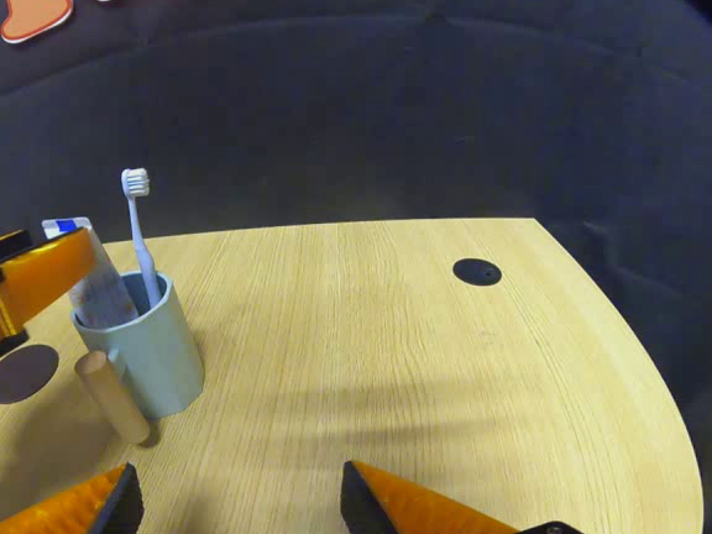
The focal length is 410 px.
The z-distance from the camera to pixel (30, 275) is 6 inches.
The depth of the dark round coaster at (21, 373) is 11 inches.
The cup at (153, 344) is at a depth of 9 inches.
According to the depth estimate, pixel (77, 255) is 7 inches from the camera.
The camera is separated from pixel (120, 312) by 9 inches.
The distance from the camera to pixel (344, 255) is 18 inches.
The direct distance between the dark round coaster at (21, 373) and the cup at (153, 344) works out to 8 inches.
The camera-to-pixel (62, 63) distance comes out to 13 inches.
